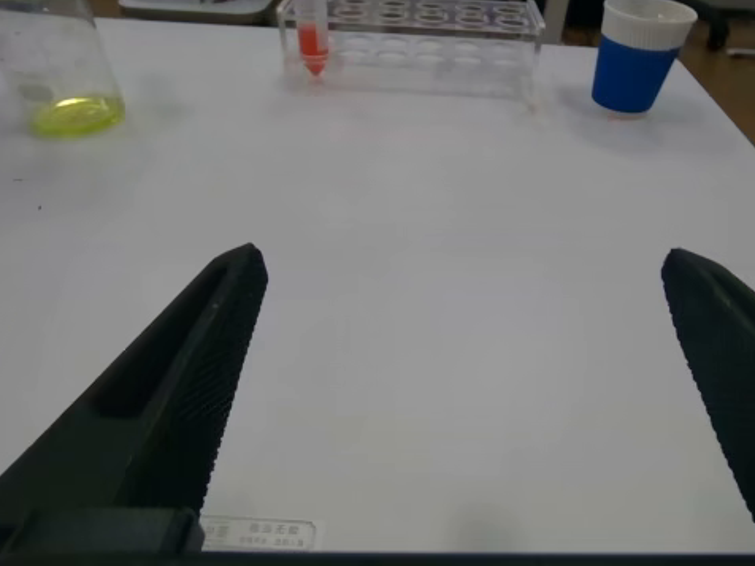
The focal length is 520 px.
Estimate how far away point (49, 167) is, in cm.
39.0
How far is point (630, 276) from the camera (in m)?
0.334
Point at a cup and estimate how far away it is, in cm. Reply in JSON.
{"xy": [646, 21], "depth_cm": 42.5}
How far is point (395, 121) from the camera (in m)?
0.469
